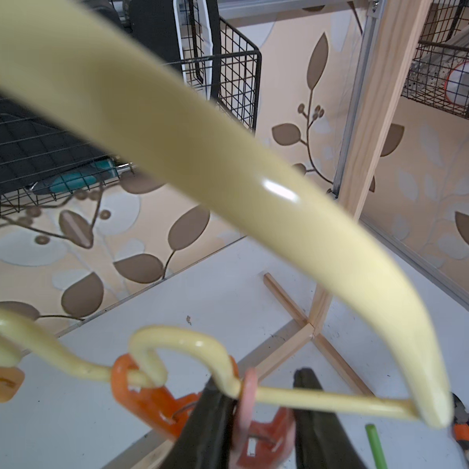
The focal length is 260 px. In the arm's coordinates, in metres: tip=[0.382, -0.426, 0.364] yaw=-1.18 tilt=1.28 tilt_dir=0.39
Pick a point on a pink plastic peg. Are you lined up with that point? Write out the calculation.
Pink plastic peg: at (249, 389)
Spot straight below the gripper: (263, 381)
Error right in the image: about -0.004 m
Error up in the image: about -0.008 m
Image right, in the arm's axes = (cos(yaw), sin(yaw)) = (cos(-1.18), sin(-1.18)) = (0.381, -0.925)
Image up, in the arm's axes = (-sin(yaw), cos(yaw)) = (0.925, 0.381)
Move = error right * image right + error up * image up = -0.004 * (0.381, -0.925) + (-0.008) * (0.925, 0.381) = (-0.009, 0.001) m
New position = tip + move = (0.382, -0.426) + (-0.009, 0.001) = (0.373, -0.425) m
Distance to move = sqrt((-0.009)^2 + 0.001^2) = 0.009 m
Lined up (within 0.02 m)? 0.009 < 0.02, so yes
